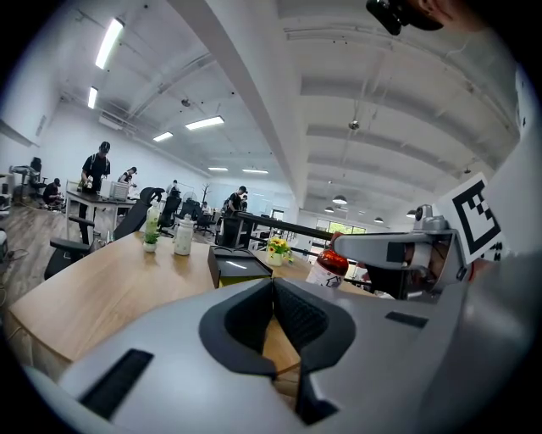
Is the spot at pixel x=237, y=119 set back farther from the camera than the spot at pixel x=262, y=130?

yes

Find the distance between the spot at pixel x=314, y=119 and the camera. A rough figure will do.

2.7 m

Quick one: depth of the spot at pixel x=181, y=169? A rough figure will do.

4.7 m

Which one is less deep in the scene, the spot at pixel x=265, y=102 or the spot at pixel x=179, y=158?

the spot at pixel x=265, y=102

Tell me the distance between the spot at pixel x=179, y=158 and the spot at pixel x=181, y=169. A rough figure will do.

0.5 m

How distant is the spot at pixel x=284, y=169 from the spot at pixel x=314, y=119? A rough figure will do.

1.6 m

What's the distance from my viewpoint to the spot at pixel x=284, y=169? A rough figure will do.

2.7 m

